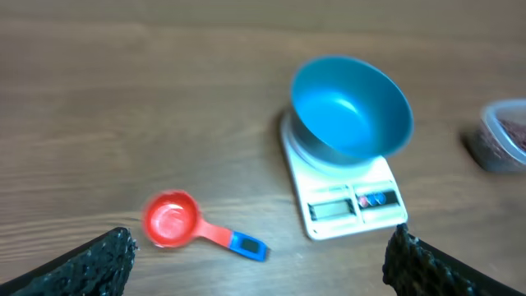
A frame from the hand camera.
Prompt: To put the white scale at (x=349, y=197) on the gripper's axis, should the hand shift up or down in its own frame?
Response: Down.

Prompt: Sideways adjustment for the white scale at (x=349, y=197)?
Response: 4.7 in to the right.

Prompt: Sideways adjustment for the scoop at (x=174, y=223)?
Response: 4.2 in to the left.

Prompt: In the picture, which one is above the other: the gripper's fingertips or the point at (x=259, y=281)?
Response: The gripper's fingertips.

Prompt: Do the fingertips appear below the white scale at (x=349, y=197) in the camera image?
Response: Yes.

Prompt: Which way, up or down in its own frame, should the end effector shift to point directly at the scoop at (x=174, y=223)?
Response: Down.

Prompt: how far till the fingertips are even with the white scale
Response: 9.2 in.

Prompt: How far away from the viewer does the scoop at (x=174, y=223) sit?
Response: 12.7 in.

